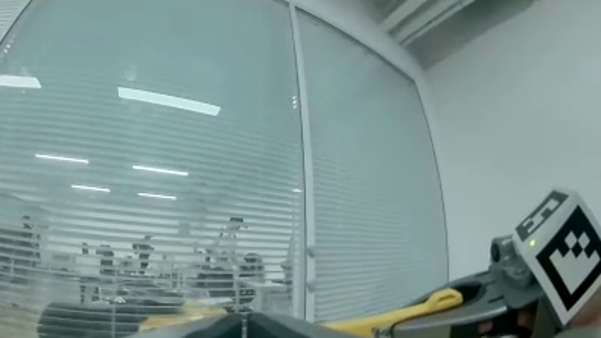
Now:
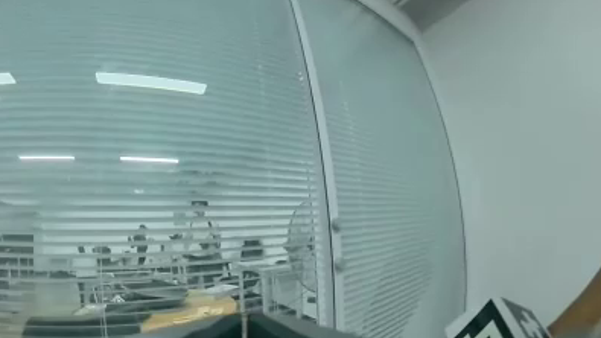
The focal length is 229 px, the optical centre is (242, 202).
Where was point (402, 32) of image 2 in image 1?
[403, 72]
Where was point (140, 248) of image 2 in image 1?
[142, 256]
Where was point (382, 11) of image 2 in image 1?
[385, 52]
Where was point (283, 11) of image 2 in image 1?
[286, 59]
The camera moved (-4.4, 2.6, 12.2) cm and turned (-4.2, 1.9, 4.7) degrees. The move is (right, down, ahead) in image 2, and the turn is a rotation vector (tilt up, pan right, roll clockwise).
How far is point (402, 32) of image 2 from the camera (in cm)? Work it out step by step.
Same point in image 1: (403, 72)
Lens distortion: too large to triangulate
Depth ≈ 107.7 cm
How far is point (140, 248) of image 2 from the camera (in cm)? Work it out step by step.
Same point in image 1: (142, 256)
Lens distortion: small
Without the rotation = (142, 256) rotated by (4.2, -1.9, -4.7) degrees = (139, 247)
Parallax in x = 139 − 140 = -1 px, too small to triangulate
Depth ≈ 41.6 cm
